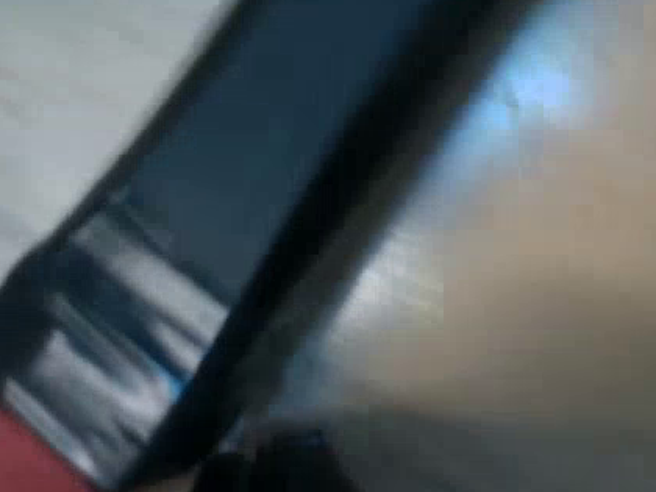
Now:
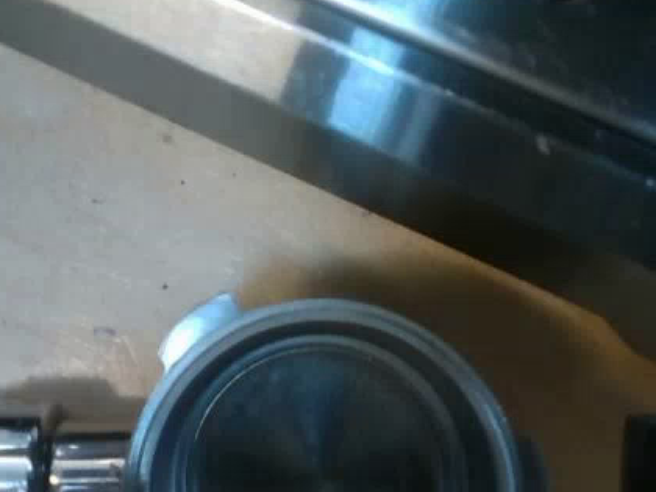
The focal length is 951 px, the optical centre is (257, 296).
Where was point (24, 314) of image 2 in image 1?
out of view
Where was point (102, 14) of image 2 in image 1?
out of view
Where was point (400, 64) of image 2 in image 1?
out of view
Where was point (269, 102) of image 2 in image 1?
out of view
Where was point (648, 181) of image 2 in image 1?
out of view
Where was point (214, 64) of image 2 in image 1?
out of view
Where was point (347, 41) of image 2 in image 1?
out of view
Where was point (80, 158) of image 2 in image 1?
out of view
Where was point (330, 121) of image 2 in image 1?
out of view
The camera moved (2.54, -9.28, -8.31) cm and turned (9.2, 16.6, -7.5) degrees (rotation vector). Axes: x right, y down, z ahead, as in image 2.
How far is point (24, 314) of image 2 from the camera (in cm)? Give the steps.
In image 1: out of view, so can't triangulate
Estimated depth ≈ 18.8 cm
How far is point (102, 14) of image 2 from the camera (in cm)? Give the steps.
In image 1: out of view, so can't triangulate
Estimated depth ≈ 13.3 cm
